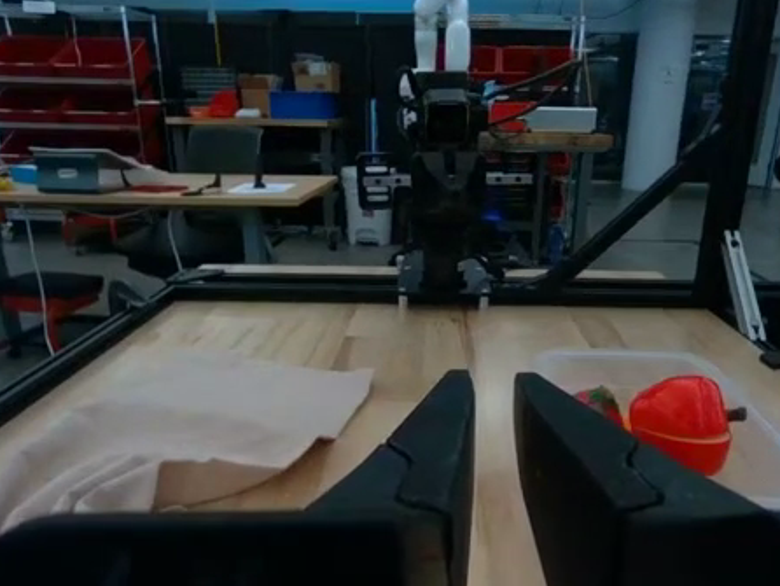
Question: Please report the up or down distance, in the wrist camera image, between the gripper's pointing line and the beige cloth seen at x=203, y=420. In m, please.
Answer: Roughly 0.182 metres down.

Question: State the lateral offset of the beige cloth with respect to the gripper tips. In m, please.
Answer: 0.200 metres to the left, more or less.

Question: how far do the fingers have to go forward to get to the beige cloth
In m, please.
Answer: 0.291 metres ahead.

